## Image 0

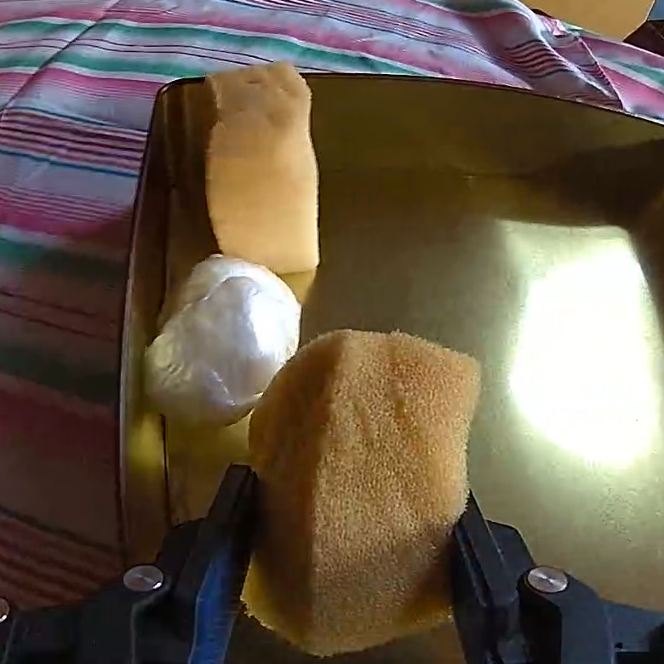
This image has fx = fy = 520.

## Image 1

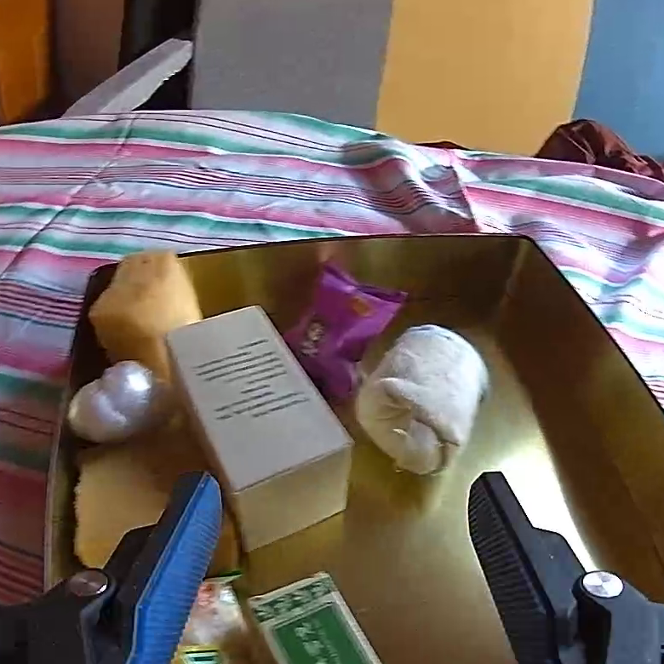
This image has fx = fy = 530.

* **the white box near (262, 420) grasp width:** 52 mm
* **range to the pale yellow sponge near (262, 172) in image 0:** 143 mm
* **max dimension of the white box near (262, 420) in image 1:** 106 mm
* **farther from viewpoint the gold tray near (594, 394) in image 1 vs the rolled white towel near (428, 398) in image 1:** The gold tray
